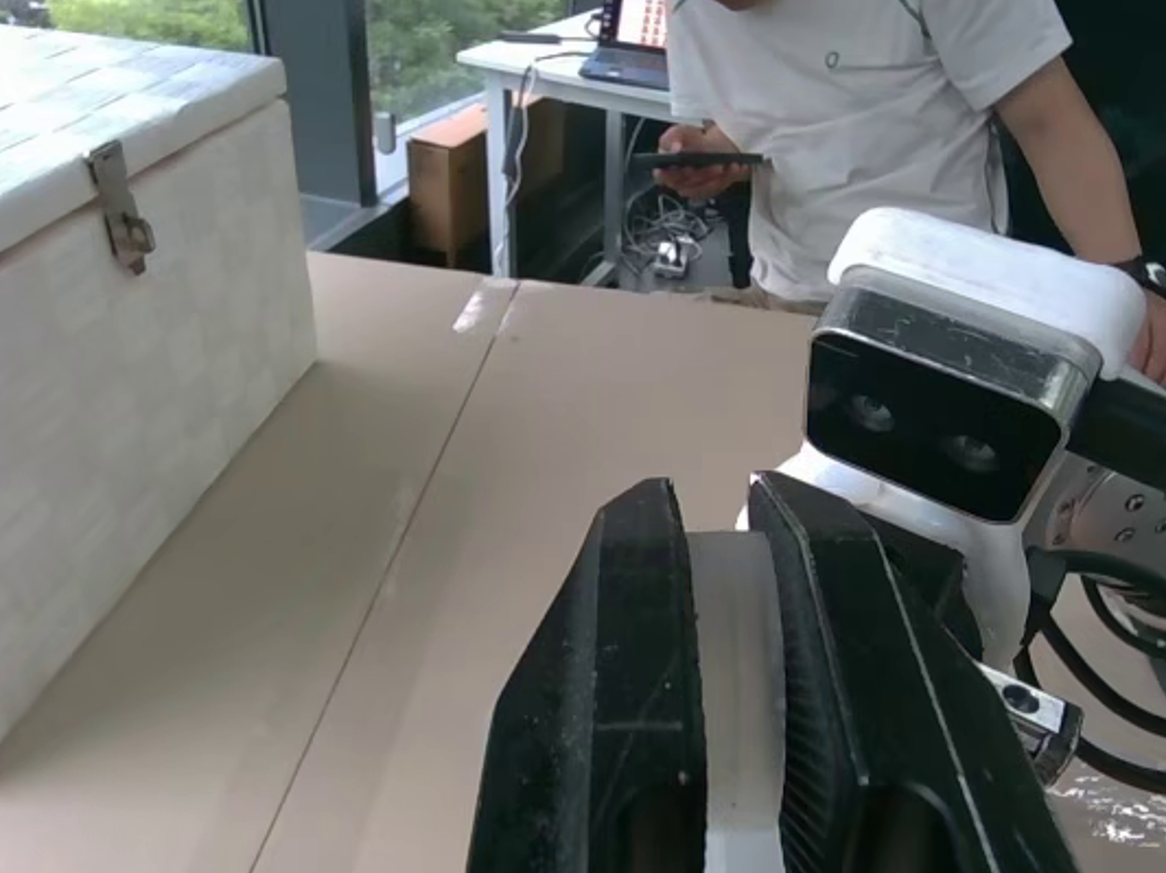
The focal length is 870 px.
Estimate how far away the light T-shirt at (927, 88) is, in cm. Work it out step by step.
Real span ≈ 37.0 cm
Opposite edges: (731, 138), (1056, 56)
Span in the image = sqrt((1056 - 731)^2 + (138 - 56)^2) = 335 px
Distance = focal length * real span / span in the image = 870 * 37.0 / 335 = 96.1 cm
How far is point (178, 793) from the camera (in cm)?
30.9
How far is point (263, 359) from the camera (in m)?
0.48
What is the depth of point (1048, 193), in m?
0.96
